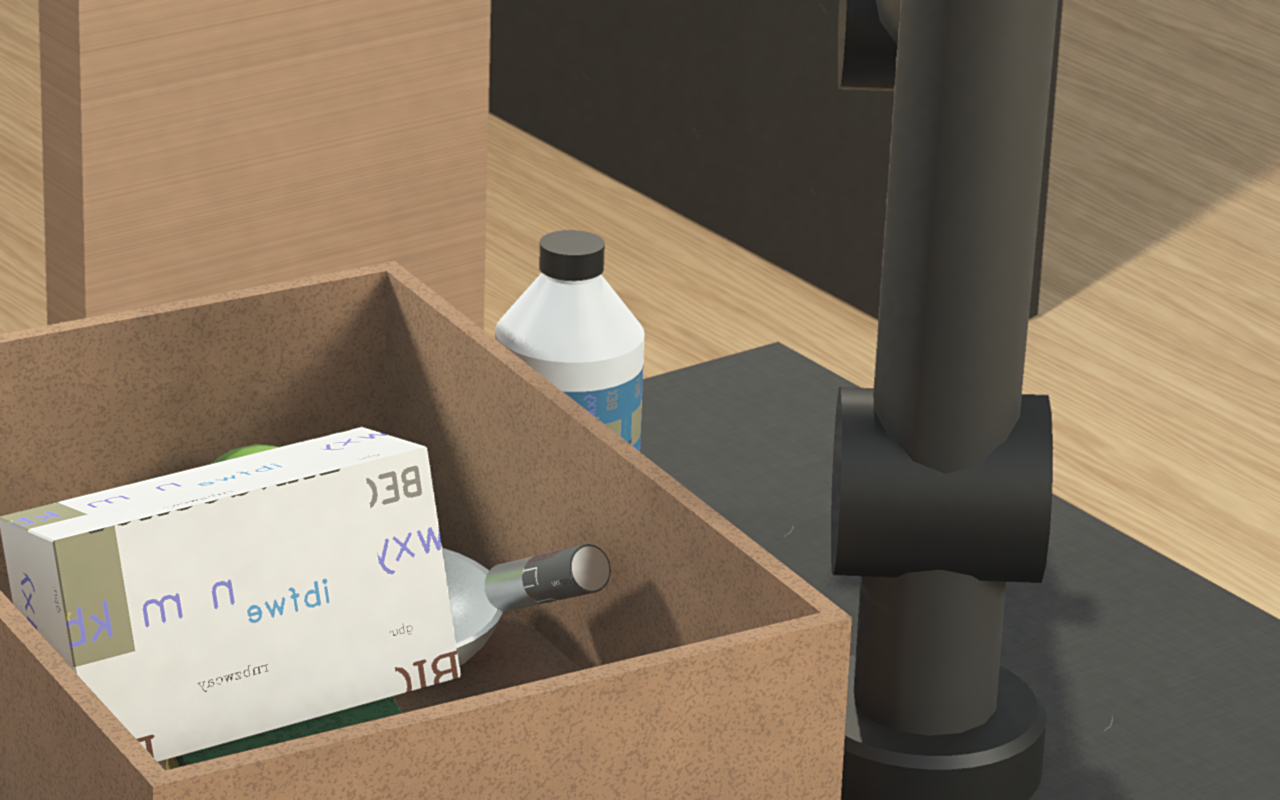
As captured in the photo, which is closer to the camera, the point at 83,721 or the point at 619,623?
the point at 83,721

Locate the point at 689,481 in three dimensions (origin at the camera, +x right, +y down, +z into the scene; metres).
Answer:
(0.024, 0.040, 2.051)

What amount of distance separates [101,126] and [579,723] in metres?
1.631

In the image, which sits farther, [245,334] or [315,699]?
[245,334]

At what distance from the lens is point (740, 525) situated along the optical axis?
6.591 feet

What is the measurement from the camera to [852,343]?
3.822 m

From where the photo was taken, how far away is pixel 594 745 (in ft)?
5.334

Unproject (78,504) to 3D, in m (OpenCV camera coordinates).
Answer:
(-0.228, 0.042, 1.715)

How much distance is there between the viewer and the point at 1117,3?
469.9 cm

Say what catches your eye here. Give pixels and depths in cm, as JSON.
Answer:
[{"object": "box", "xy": [244, 589], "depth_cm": 170.2}]

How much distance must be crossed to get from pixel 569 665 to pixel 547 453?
9.5 cm

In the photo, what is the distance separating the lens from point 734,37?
3947mm

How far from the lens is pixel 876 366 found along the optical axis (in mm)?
1707

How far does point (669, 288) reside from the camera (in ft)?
12.869

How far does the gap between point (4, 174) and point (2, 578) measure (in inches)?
88.26

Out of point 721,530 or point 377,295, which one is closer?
point 721,530

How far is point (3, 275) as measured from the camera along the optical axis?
389.7cm

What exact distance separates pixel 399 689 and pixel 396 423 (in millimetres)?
272
